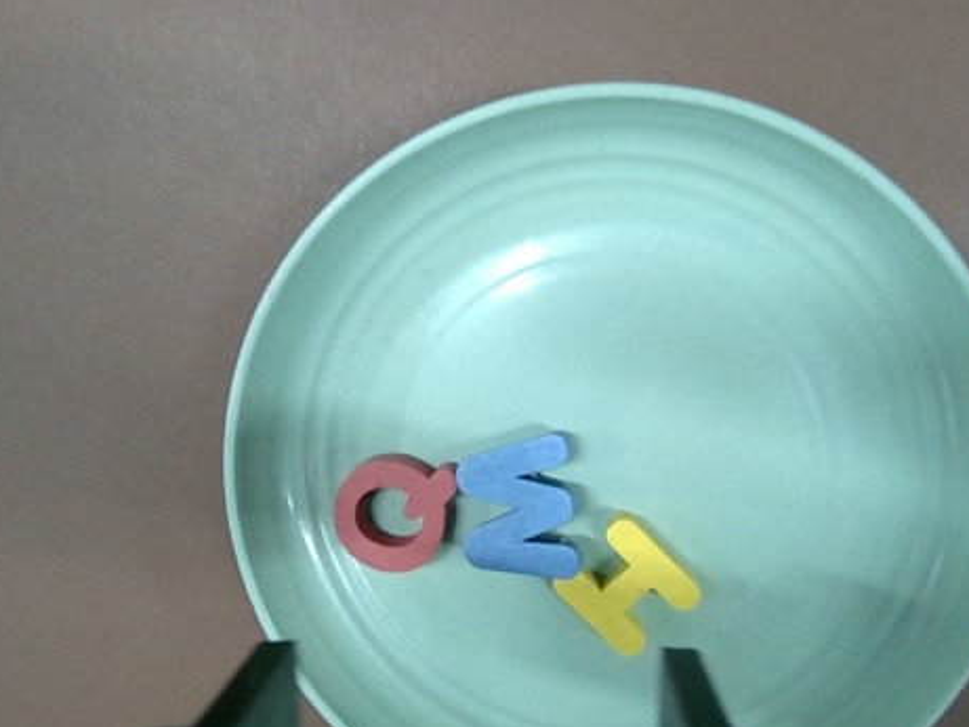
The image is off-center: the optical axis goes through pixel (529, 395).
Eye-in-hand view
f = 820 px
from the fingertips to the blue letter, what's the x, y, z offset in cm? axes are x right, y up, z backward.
(0.1, 4.1, -5.6)
